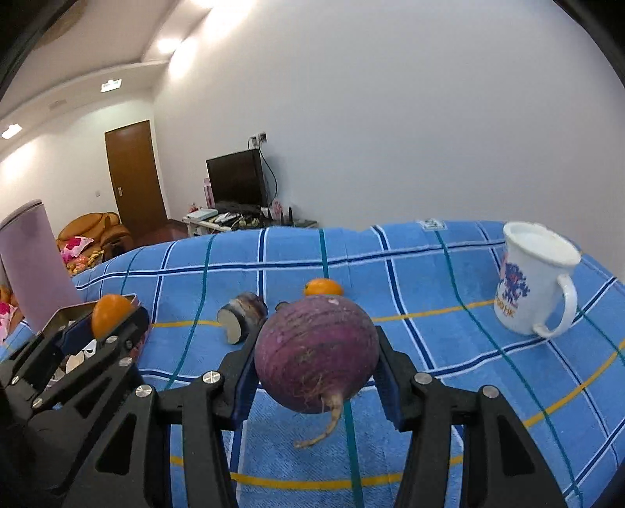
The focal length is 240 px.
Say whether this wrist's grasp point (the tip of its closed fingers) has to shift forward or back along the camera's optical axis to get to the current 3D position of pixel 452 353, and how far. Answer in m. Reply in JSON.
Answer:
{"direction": "forward", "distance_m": 0.056}

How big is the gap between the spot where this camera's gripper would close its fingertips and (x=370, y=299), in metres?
0.149

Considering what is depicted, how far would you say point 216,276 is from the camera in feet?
0.953

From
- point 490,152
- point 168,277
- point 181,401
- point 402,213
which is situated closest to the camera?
point 181,401

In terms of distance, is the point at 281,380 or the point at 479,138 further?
the point at 479,138

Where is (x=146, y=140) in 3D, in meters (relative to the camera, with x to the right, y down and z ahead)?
(-2.945, -2.240, 2.970)

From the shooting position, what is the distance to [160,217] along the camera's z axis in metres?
3.628

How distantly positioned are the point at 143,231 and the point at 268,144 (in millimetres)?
3258

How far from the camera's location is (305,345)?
3.02 inches

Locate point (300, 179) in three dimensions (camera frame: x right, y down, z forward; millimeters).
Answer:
(-95, -601, 1540)

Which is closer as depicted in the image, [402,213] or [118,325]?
[118,325]

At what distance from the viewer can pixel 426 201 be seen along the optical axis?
1.081 meters

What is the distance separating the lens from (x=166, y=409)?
59 millimetres

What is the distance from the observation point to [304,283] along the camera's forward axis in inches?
10.92

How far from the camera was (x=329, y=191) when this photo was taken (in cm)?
143.6

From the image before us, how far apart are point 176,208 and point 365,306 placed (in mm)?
4001

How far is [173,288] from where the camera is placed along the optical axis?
28.6 centimetres

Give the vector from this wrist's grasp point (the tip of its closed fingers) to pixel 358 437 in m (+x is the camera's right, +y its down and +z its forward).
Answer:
(0.029, 0.079, 0.005)

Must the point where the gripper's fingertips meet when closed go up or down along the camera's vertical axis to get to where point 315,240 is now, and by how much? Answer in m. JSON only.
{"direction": "up", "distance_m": 0.072}

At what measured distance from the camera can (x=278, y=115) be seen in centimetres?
140.7

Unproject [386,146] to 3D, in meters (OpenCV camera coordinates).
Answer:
(0.365, -0.630, 1.085)

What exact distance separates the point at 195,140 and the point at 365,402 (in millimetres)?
2941

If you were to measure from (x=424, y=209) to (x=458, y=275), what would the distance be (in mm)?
978

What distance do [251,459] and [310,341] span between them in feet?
0.388

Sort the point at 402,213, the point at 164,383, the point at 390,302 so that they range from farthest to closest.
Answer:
the point at 402,213 → the point at 390,302 → the point at 164,383

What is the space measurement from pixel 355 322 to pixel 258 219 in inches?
63.85

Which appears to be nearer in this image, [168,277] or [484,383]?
[484,383]
